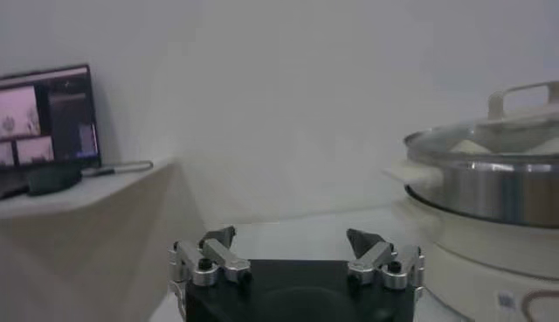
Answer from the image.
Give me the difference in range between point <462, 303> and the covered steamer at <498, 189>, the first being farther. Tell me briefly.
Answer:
Roughly 0.061 metres.
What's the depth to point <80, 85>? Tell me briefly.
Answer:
Roughly 0.708 metres from the viewpoint.
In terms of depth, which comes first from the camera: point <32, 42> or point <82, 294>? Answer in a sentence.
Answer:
It looks like point <32, 42> is nearer.
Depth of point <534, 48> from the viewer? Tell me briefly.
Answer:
Roughly 0.649 metres from the viewpoint.
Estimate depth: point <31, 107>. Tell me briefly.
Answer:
0.718 metres from the camera.
